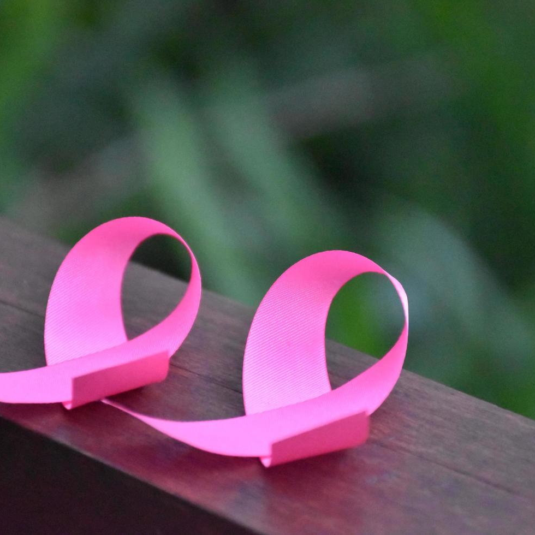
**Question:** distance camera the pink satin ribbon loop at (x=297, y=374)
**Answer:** That's 9.5 inches.

